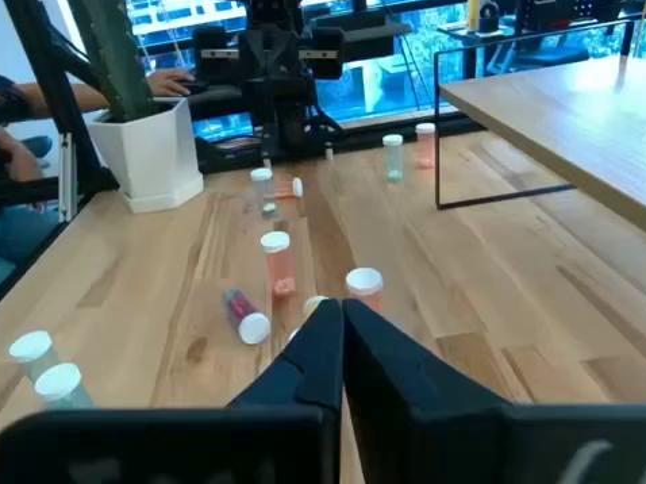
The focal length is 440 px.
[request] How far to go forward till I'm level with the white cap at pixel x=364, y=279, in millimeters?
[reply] 204mm along the approach axis.
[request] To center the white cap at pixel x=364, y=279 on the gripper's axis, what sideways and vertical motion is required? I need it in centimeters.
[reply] Move the gripper 3.3cm right and 8.7cm down.
